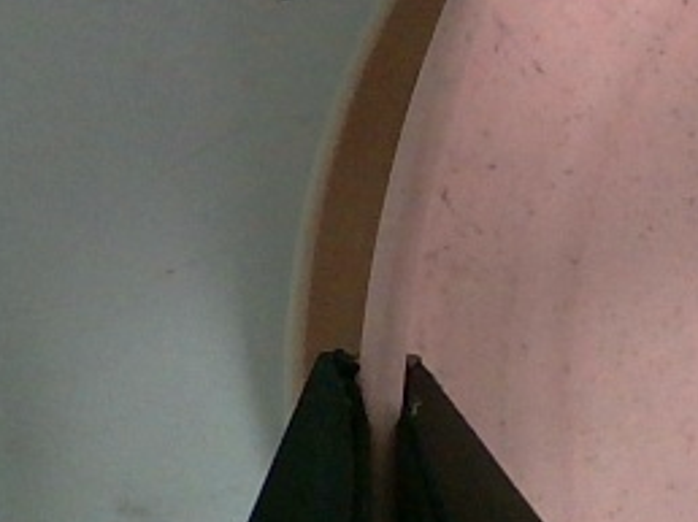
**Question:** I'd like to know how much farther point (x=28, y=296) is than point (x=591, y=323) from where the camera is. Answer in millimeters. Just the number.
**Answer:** 28

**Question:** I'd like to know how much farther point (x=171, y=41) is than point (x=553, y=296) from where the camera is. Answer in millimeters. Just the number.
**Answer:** 36

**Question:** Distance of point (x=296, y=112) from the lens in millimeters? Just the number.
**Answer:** 175

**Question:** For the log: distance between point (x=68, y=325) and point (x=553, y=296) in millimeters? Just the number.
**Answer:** 75

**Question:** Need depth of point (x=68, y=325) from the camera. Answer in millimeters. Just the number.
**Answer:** 166

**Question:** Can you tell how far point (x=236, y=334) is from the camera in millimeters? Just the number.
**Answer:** 174

